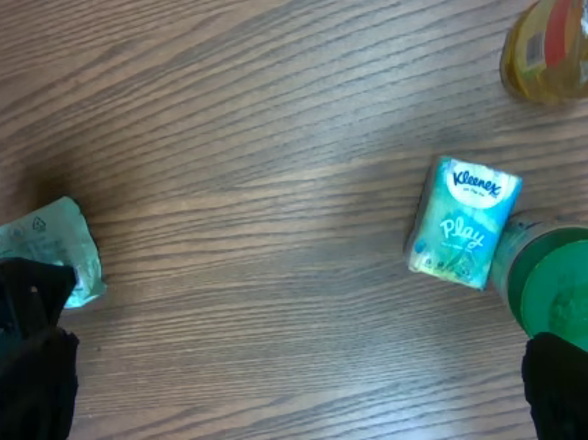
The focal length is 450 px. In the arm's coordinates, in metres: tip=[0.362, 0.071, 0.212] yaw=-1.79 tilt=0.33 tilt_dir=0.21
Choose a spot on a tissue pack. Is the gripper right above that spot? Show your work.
Tissue pack: pixel (469, 195)
Going straight down, the gripper lands at: (356, 200)
Error right in the picture ~ 0.069 m
Error up in the picture ~ 0.009 m
Picture right, in the arm's axes = (cos(yaw), sin(yaw)) = (cos(-1.79), sin(-1.79)) = (-0.217, -0.976)
Picture up, in the arm's axes = (-sin(yaw), cos(yaw)) = (0.976, -0.217)
Move = error right * picture right + error up * picture up = 0.069 * (-0.217, -0.976) + 0.009 * (0.976, -0.217) = (-0.006, -0.069) m
Goal = tip + move = (0.362, 0.071) + (-0.006, -0.069) = (0.356, 0.002) m
Distance to move = sqrt((-0.006)**2 + (-0.069)**2) = 0.069 m
Lined up (within 0.02 m)? 0.069 >= 0.02, so no
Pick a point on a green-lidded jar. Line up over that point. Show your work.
Green-lidded jar: pixel (580, 287)
Going straight down, the gripper lands at: (356, 200)
Error right in the picture ~ 0.112 m
Error up in the picture ~ -0.026 m
Picture right, in the arm's axes = (cos(yaw), sin(yaw)) = (cos(-1.79), sin(-1.79)) = (-0.217, -0.976)
Picture up, in the arm's axes = (-sin(yaw), cos(yaw)) = (0.976, -0.217)
Move = error right * picture right + error up * picture up = 0.112 * (-0.217, -0.976) + (-0.026) * (0.976, -0.217) = (-0.050, -0.104) m
Goal = tip + move = (0.362, 0.071) + (-0.050, -0.104) = (0.312, -0.033) m
Distance to move = sqrt((-0.050)**2 + (-0.104)**2) = 0.115 m
Lined up already (within 0.02 m)? 0.115 >= 0.02, so no
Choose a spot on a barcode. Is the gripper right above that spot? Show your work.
Barcode: pixel (537, 40)
Going straight down, the gripper lands at: (356, 200)
Error right in the picture ~ 0.090 m
Error up in the picture ~ 0.092 m
Picture right, in the arm's axes = (cos(yaw), sin(yaw)) = (cos(-1.79), sin(-1.79)) = (-0.217, -0.976)
Picture up, in the arm's axes = (-sin(yaw), cos(yaw)) = (0.976, -0.217)
Move = error right * picture right + error up * picture up = 0.090 * (-0.217, -0.976) + 0.092 * (0.976, -0.217) = (0.070, -0.108) m
Goal = tip + move = (0.362, 0.071) + (0.070, -0.108) = (0.432, -0.037) m
Distance to move = sqrt(0.070**2 + (-0.108)**2) = 0.129 m
Lined up (within 0.02 m)? 0.129 >= 0.02, so no
